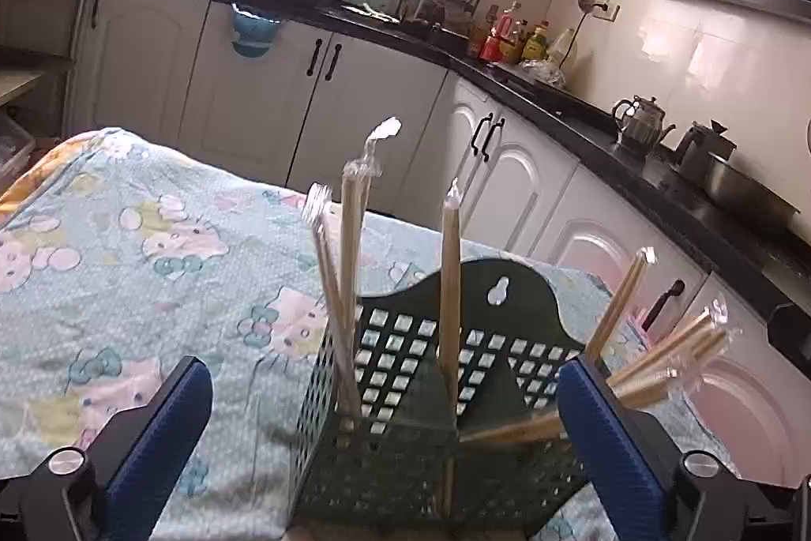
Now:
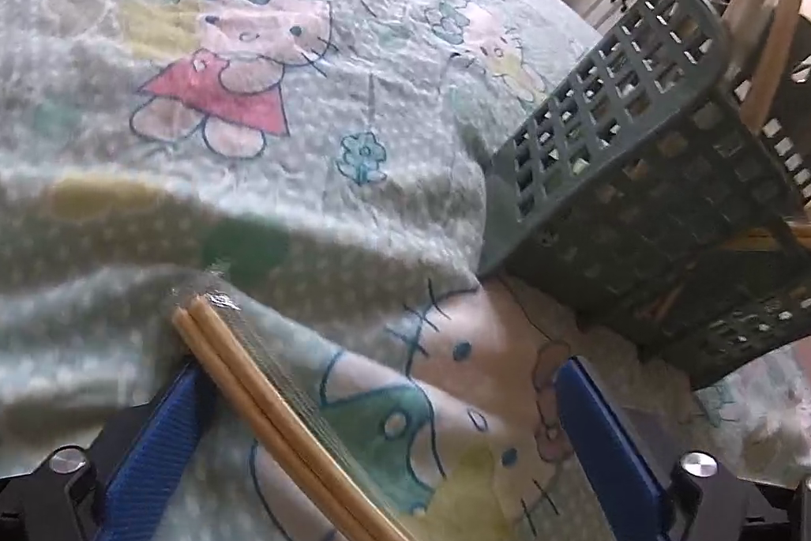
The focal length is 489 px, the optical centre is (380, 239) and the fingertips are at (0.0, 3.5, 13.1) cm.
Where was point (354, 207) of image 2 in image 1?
[189, 512]
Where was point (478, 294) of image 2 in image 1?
out of view
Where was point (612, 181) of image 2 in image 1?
[333, 448]
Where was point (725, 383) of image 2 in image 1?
[559, 521]
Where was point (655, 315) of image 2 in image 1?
[443, 507]
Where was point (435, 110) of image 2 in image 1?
[244, 419]
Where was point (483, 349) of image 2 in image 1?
out of view
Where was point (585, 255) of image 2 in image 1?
[348, 495]
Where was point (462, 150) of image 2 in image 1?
[266, 443]
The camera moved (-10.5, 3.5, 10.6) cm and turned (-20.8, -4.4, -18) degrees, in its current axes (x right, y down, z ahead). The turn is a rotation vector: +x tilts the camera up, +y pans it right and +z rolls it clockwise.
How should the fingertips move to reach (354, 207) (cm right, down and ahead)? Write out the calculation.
Same point in image 1: (189, 512)
Lens distortion: too large to triangulate
Depth ≈ 15.7 cm
Right of the camera = (x − centre x) × depth ÷ focal length = (354 − 380) × 15.7 ÷ 489 = -0.8 cm
Down from the camera = (y − centre y) × depth ÷ focal length = (207 − 239) × 15.7 ÷ 489 = -1.0 cm
From the fingertips = (right, down, depth) − fingertips = (-0.8, -1.0, 15.7) − (0.0, 3.5, 13.1) = (-0.8, -4.5, 2.6) cm
Is that point where the fingertips would close? no
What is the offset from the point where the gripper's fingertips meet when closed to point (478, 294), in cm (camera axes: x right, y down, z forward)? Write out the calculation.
Same point in image 1: out of view, so can't triangulate
Depth ≈ 16.9 cm
Right of the camera ≈ 3.5 cm
Down from the camera ≈ 2.0 cm
From the fingertips = (right, down, depth) − fingertips = (3.5, 2.0, 16.9) − (0.0, 3.5, 13.1) = (3.5, -1.5, 3.8) cm
Is that point where the fingertips would close? no
